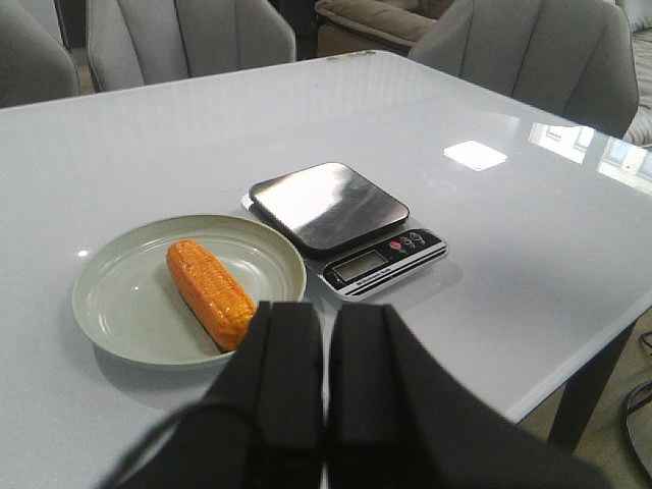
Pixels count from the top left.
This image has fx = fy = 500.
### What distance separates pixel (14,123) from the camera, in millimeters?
745 millimeters

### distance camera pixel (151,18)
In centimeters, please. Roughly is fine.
114 centimeters

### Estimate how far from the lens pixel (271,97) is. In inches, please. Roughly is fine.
35 inches

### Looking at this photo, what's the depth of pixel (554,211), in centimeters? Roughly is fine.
63 centimeters

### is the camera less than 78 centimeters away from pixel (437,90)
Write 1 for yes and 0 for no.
0

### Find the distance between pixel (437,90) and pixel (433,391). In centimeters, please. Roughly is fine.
97 centimeters

